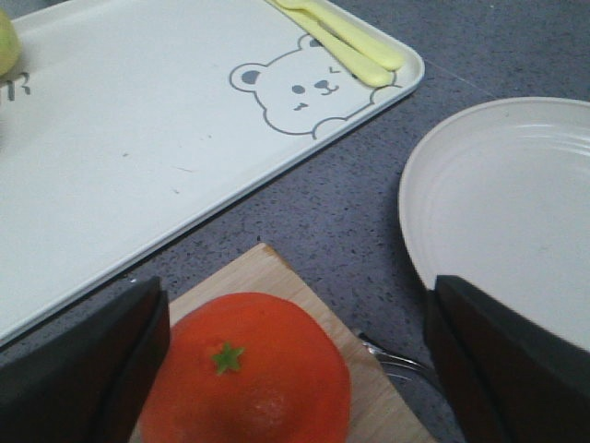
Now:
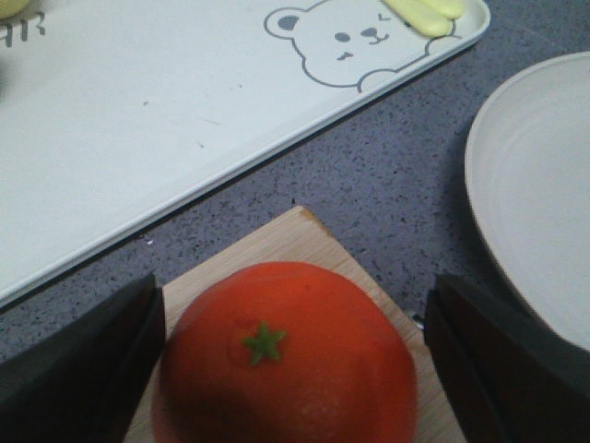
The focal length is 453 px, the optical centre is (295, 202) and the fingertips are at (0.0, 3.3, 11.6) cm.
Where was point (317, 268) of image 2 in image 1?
[271, 296]
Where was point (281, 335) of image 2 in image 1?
[241, 351]
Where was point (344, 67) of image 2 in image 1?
[300, 117]
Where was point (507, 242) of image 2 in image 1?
[438, 266]
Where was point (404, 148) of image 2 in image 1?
[353, 187]
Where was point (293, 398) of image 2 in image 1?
[249, 397]
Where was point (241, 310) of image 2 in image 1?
[209, 332]
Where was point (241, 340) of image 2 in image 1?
[209, 355]
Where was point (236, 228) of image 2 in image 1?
[209, 264]
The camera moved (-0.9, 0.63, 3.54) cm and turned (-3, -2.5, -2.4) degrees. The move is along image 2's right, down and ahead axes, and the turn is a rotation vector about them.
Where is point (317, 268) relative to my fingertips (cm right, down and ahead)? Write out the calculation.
In image 1: (271, 296)
Lens distortion: small
With the camera's turn undone = (271, 296) rotated by (3, 2.5, 2.4) degrees = (288, 271)
Parallax in x = 288 − 317 = -29 px
Pixels from centre = 288 − 295 = -7 px
Depth = (focal length × move right − pixels from centre × move ahead) / parallax = (453 × (-0.9) − (-7) × 3.54) / (-29) = (-407.7 − (-24.78)) / (-29) = -382.92 / (-29) = 13.2 cm
Right of the camera = (x − centre x) × depth / focal length = (317 − 295) × 13.2 / 453 = 0.6 cm
Down from the camera = (y − centre y) × depth / focal length = (268 − 202) × 13.2 / 453 = 1.9 cm
From the fingertips = (right, down, depth) − fingertips = (0.6, 1.9, 13.2) − (0.0, 3.3, 11.6) = (0.6, -1.4, 1.6) cm
Between the fingers? no
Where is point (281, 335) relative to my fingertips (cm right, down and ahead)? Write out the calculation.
In image 1: (241, 351)
Lens distortion: small
With the camera's turn undone = (241, 351) rotated by (3, 2.5, 2.4) degrees = (256, 323)
Parallax in x = 256 − 281 = -25 px
Pixels from centre = 256 − 295 = -39 px
Depth = (focal length × move right − pixels from centre × move ahead) / parallax = (453 × (-0.9) − (-39) × 3.54) / (-25) = (-407.7 − (-138.06)) / (-25) = -269.64 / (-25) = 10.8 cm
Right of the camera = (x − centre x) × depth / focal length = (281 − 295) × 10.8 / 453 = -0.3 cm
Down from the camera = (y − centre y) × depth / focal length = (335 − 202) × 10.8 / 453 = 3.2 cm
From the fingertips = (right, down, depth) − fingertips = (-0.3, 3.2, 10.8) − (0.0, 3.3, 11.6) = (-0.3, -0.1, -0.8) cm
Between the fingers? yes
